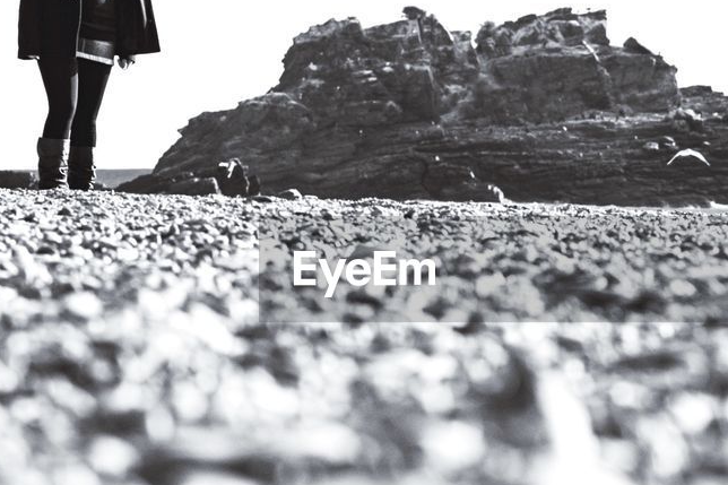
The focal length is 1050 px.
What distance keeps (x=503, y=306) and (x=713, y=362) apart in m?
1.13

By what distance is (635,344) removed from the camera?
344cm

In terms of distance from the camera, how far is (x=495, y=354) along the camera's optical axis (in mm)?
3217

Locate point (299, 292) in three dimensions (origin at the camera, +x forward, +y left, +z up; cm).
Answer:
(448, 27, -21)

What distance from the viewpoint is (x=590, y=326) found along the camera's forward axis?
3735 millimetres

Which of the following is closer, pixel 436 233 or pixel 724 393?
pixel 724 393

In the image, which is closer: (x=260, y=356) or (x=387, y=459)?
(x=387, y=459)

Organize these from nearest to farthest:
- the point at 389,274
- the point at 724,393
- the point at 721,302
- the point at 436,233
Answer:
1. the point at 724,393
2. the point at 721,302
3. the point at 389,274
4. the point at 436,233

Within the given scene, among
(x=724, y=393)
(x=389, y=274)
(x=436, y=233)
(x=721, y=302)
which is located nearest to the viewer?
(x=724, y=393)

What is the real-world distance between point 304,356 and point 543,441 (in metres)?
1.07

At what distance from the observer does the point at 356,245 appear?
652 centimetres

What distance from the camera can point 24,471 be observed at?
2.33 metres

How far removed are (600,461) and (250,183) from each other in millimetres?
33934

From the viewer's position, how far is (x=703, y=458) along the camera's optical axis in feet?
7.68

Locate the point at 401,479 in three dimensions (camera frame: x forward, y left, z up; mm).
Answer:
(2170, -79, -495)

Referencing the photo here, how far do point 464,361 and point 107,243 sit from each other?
326 cm

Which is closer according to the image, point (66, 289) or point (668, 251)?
point (66, 289)

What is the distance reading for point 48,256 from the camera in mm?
5373

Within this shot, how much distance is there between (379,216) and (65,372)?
21.7 ft

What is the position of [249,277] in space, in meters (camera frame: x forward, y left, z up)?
(5.07, 0.54, -0.17)

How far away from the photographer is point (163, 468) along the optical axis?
221 cm

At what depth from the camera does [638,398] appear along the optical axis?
2.75m

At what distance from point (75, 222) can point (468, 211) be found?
4.96m
